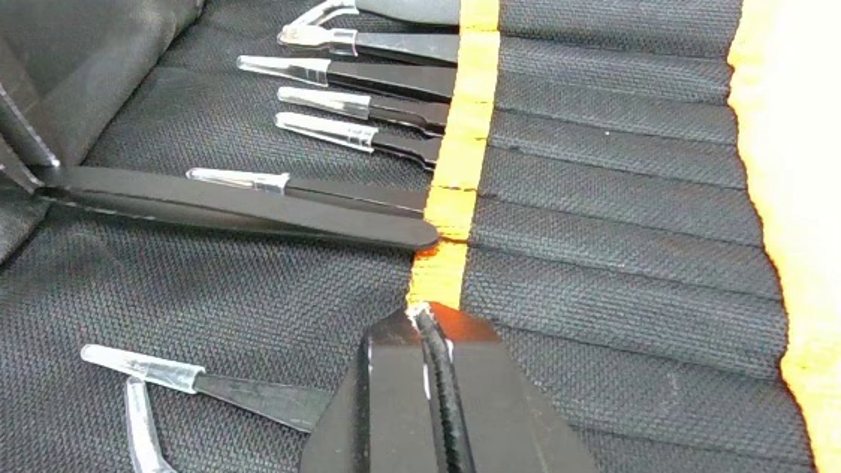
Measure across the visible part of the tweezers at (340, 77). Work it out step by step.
Actual size ≈ 5.4 cm
Opposite edges: (246, 71), (454, 85)
Apparent size = √((454 − 246)² + (85 − 71)²) = 208 px
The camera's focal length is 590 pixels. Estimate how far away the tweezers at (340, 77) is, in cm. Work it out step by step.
Depth = focal length × actual size ÷ apparent size = 590 × 5.4 ÷ 208 = 15.3 cm
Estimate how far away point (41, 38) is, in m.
0.140
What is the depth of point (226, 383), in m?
0.099
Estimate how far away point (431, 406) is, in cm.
6.9
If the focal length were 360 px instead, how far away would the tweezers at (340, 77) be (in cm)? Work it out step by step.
Depth = focal length × actual size ÷ apparent size = 360 × 5.4 ÷ 208 = 9.3 cm
